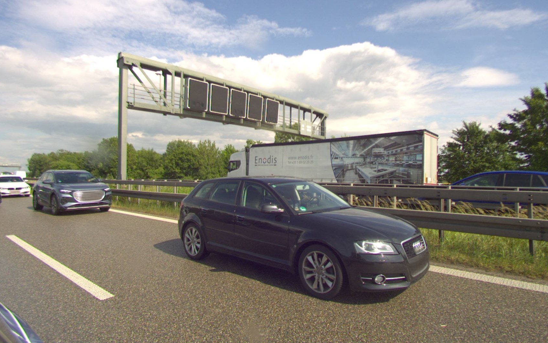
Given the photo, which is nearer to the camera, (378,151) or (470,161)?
(470,161)

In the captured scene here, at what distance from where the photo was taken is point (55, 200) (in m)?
11.4

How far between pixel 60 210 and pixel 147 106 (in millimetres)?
8407

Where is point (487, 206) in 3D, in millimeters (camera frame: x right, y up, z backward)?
(4818, -773, -7274)

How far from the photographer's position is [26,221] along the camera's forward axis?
10086 millimetres

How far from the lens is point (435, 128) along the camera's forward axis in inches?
660

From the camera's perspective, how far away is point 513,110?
84.3 ft

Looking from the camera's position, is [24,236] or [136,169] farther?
[136,169]

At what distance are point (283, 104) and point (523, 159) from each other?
65.2ft

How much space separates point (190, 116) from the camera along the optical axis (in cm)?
2053

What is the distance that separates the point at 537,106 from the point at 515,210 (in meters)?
22.3

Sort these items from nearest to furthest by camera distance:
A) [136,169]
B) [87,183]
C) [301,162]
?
1. [87,183]
2. [301,162]
3. [136,169]

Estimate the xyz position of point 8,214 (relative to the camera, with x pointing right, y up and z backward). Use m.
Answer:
(-9.95, -1.56, -12.10)

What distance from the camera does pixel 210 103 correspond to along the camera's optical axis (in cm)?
2085

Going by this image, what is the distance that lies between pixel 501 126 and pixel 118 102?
28.1m

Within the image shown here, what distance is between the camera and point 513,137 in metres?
25.5

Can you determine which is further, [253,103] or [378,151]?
[253,103]

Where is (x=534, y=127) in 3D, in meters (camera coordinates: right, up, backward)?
(19.28, 3.15, -23.68)

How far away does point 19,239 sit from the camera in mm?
7256

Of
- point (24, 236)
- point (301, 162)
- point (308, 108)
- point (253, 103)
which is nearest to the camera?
point (24, 236)

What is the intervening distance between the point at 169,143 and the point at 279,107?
46.9 metres

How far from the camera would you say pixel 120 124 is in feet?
57.8

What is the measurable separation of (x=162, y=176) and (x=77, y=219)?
55.1m
